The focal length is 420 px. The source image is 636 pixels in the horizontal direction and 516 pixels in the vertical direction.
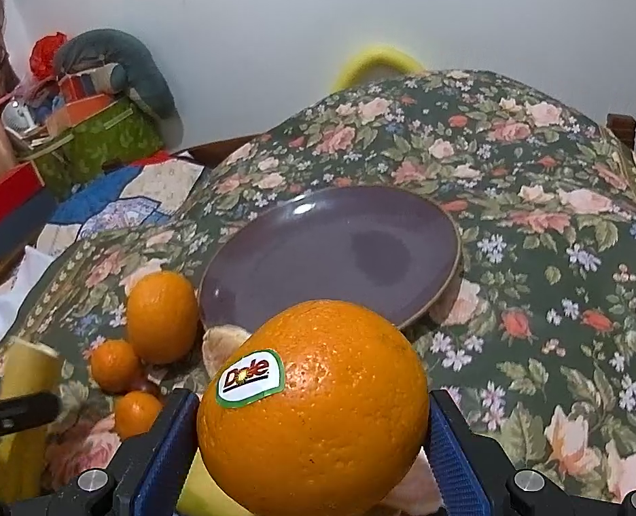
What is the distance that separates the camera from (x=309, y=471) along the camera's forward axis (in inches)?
3.31

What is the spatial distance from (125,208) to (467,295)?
92.7 centimetres

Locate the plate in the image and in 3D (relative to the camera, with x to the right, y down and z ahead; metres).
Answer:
(333, 259), at (0.012, 0.001, 0.325)

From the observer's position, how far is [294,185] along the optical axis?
1.821 ft

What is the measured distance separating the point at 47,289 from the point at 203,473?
15.90 inches

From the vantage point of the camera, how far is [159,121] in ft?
5.745

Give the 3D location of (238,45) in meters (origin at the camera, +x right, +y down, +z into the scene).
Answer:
(-0.301, -0.830, 1.466)

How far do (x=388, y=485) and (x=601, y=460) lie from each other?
0.479 feet

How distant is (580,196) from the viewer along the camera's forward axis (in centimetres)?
34.5

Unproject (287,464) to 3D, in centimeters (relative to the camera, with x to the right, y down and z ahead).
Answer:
(-0.7, 4.5, 8.4)

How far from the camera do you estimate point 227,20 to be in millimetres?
1408

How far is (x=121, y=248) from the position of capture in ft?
1.395

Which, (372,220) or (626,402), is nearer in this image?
(626,402)

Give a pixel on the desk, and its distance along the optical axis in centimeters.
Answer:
(626, 280), 24.6 centimeters

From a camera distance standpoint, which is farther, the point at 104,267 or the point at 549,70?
the point at 549,70

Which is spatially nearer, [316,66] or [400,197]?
[400,197]

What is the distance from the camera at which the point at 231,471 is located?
0.088m

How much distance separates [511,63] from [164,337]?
4.817 feet

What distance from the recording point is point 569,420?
17.3 centimetres
